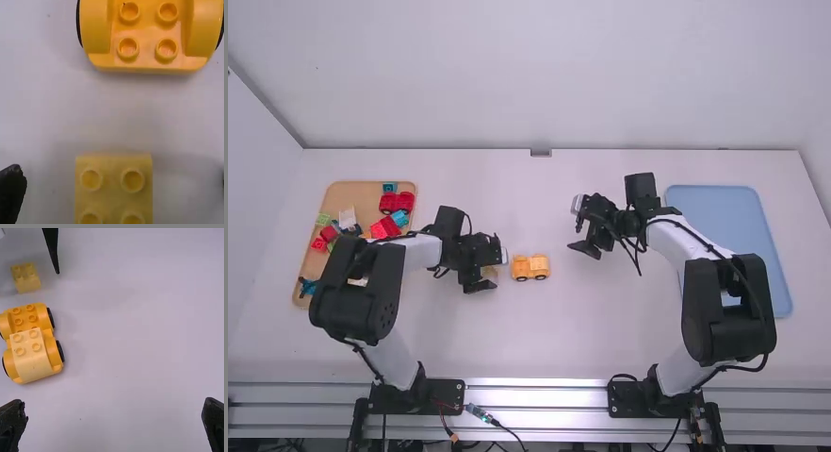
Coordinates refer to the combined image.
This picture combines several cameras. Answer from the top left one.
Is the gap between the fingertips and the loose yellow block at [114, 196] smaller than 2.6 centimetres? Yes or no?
yes

